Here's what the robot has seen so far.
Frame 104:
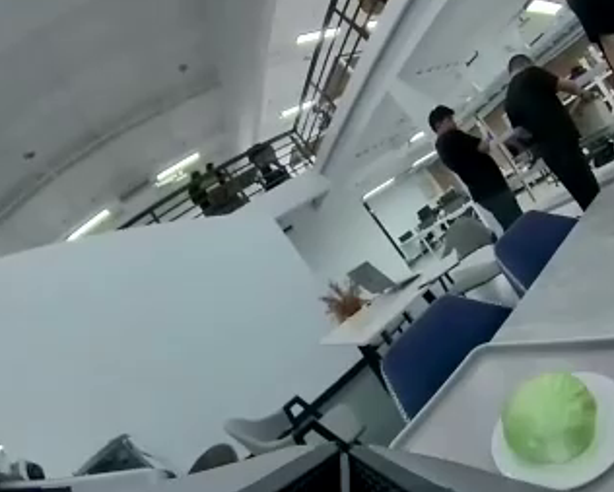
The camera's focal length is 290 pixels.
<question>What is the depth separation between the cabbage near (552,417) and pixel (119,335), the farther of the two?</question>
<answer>Pixel (119,335) sits 2.21 meters further back.</answer>
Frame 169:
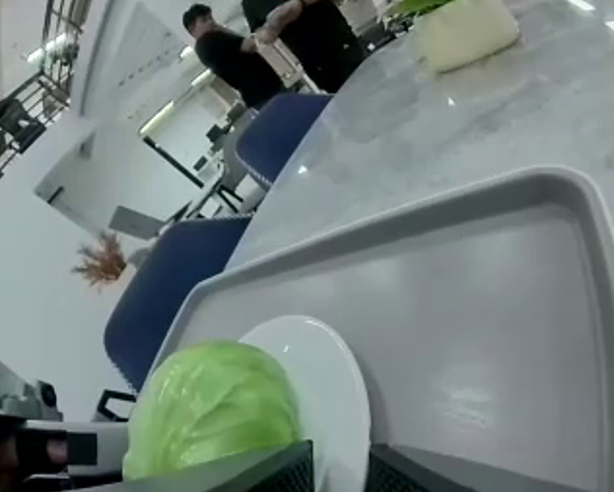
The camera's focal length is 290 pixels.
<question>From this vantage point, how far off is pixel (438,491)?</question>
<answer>The depth is 0.05 meters.</answer>
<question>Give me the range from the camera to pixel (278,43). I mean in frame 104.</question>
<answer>The depth is 4.41 meters.</answer>
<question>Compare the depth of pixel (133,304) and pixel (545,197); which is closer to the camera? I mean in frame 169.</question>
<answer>Pixel (545,197).</answer>
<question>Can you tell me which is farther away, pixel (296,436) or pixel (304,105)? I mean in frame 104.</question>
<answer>The farther one is pixel (304,105).</answer>
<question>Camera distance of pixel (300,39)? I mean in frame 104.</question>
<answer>Somewhere near 4.34 meters.</answer>
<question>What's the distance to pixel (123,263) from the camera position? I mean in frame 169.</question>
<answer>1.08 meters.</answer>
